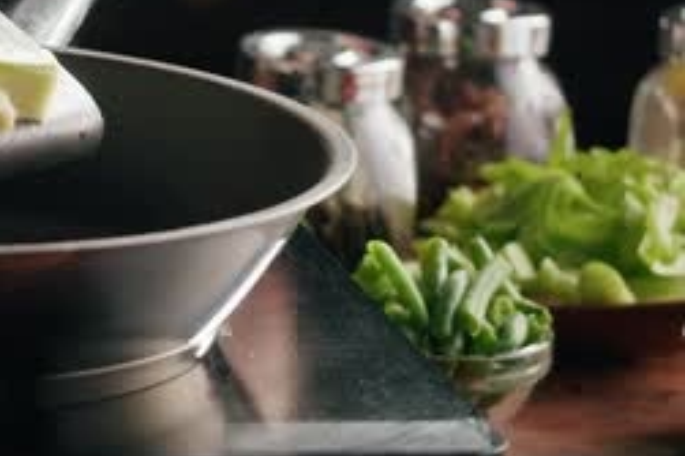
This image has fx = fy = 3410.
I'm curious how wide the spice jar at pixel (361, 116) is. Measure in mm. No need to be exact. Number only.
50
the metal shaker lid at pixel (320, 66) or the small glass bowl at pixel (498, 378) nearer to camera
small glass bowl
How long is the spice jar at pixel (361, 116) in actual size in mm? No need to be exact. Number only.
85
Length of the metal shaker lid at pixel (320, 66) in mm? No need to be exact. Number only.
59
